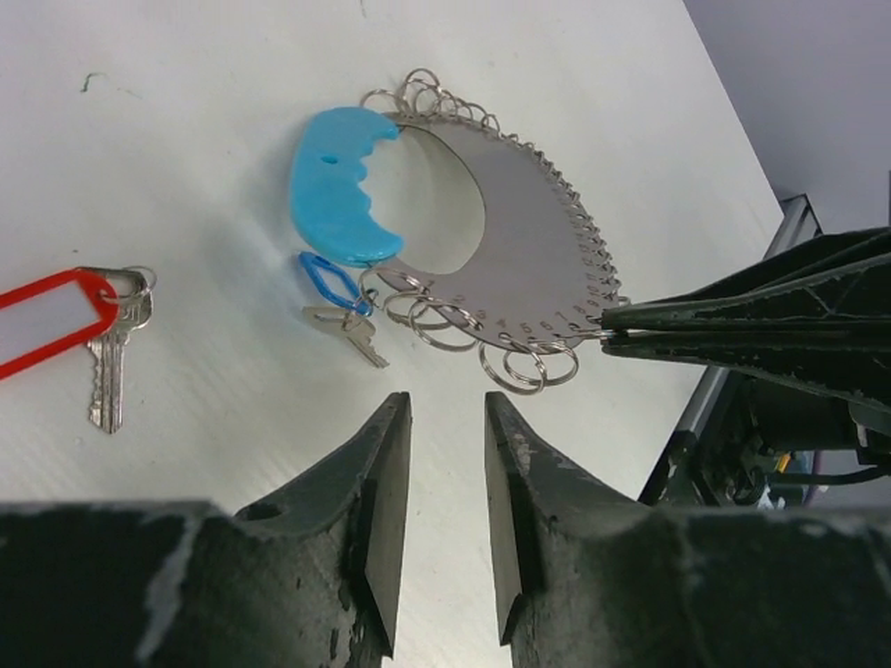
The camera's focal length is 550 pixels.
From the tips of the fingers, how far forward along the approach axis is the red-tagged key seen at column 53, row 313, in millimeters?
27mm.
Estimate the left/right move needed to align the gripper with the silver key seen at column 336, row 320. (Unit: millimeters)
45mm to the left.
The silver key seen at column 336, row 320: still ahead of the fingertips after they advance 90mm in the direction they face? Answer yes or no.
No.
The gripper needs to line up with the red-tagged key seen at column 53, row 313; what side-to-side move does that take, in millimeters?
117mm to the left.
